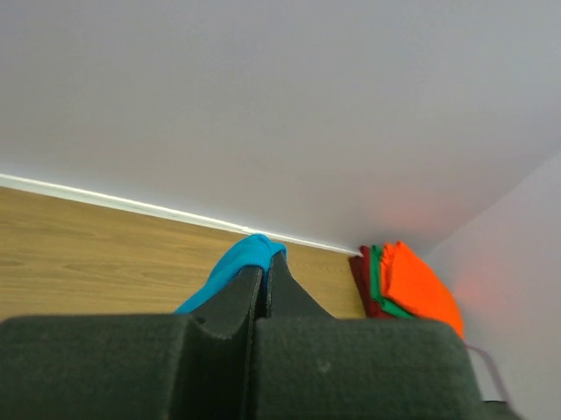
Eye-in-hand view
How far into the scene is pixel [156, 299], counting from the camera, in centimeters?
around 59.5cm
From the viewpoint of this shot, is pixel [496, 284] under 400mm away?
no
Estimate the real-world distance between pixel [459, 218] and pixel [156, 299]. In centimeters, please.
around 78.1cm
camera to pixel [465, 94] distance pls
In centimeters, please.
around 62.7cm
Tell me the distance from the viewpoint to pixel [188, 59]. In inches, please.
around 20.3in
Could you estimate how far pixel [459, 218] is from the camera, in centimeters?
around 91.9cm
